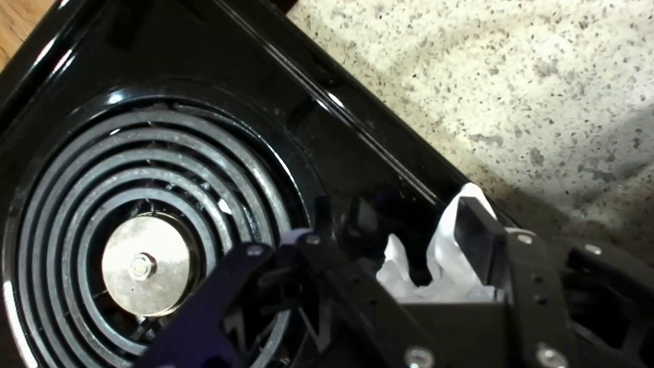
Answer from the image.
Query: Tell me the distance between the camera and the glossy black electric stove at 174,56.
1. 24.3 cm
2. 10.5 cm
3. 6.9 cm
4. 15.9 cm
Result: 1
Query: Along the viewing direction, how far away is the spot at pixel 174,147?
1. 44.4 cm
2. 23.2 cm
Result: 2
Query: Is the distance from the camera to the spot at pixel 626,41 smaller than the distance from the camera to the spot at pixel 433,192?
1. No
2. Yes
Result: 1
